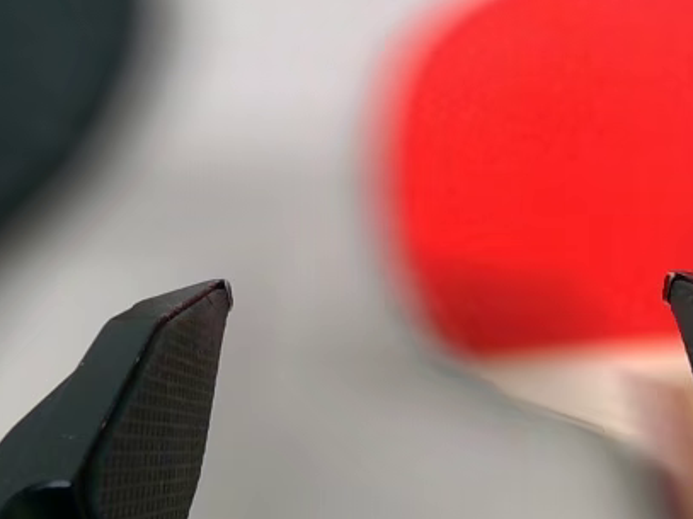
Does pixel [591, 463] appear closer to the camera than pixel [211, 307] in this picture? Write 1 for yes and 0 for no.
0
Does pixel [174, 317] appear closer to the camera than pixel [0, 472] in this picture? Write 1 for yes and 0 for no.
0
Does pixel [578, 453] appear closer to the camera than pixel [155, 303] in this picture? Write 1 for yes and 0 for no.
0
